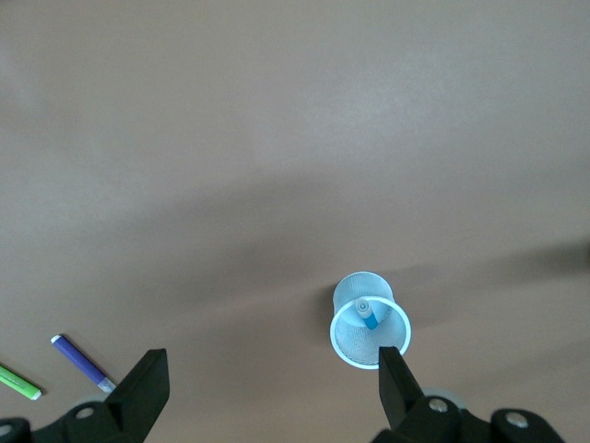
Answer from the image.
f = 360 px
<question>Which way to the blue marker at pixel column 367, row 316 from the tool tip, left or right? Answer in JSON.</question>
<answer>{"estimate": "right"}</answer>
